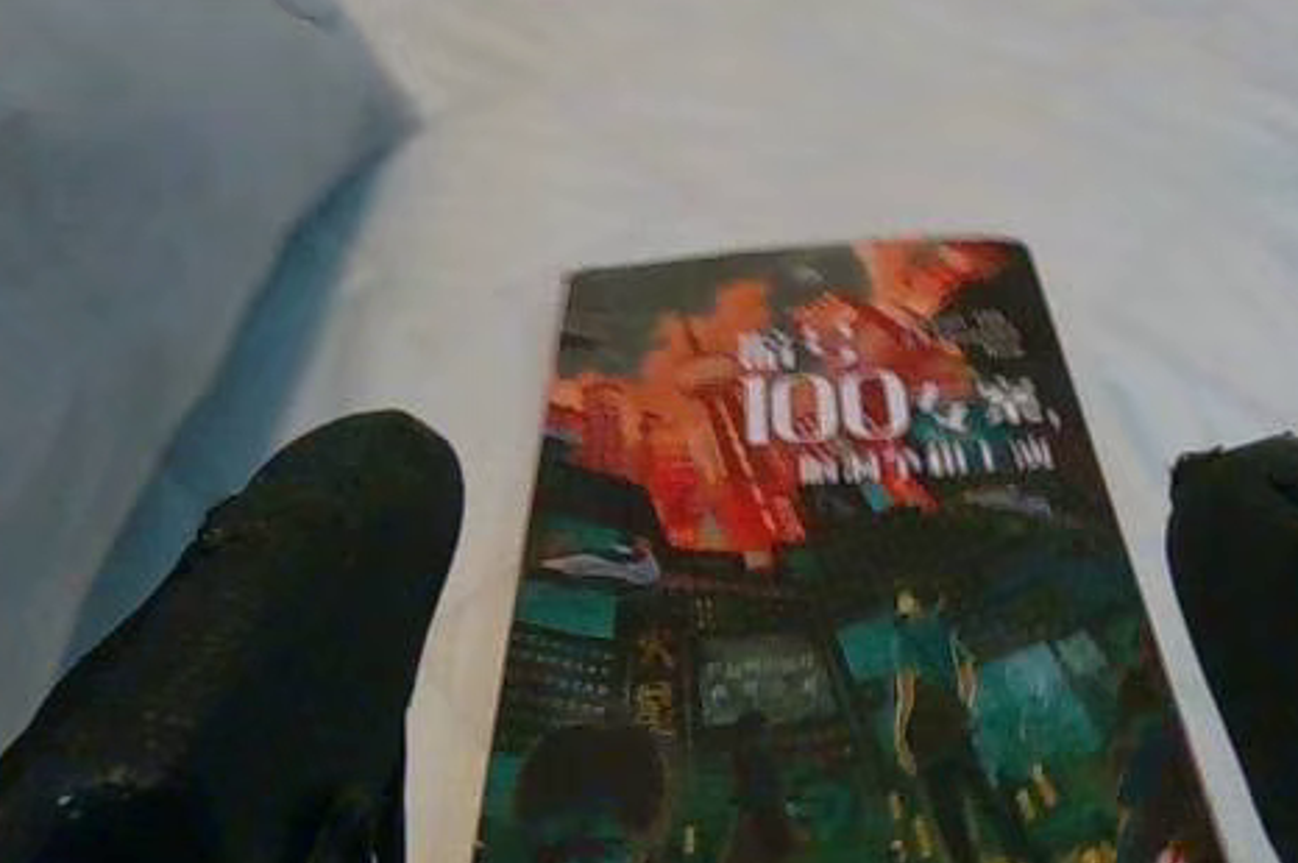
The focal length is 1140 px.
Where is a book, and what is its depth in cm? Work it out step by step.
Location: (837, 702)
Opposite edges: (516, 602), (1140, 602)
Apparent size = 1140 - 516 = 624 px
True size ≈ 14.8 cm
Depth = focal length × true size / apparent size = 1140 × 14.8 / 624 = 27.0 cm
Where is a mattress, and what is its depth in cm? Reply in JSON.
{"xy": [1226, 18], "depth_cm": 50.8}
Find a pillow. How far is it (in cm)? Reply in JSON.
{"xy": [98, 87], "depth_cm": 24.2}
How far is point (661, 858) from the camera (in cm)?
23.1
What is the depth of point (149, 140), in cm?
25.4
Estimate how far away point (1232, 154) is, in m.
0.43
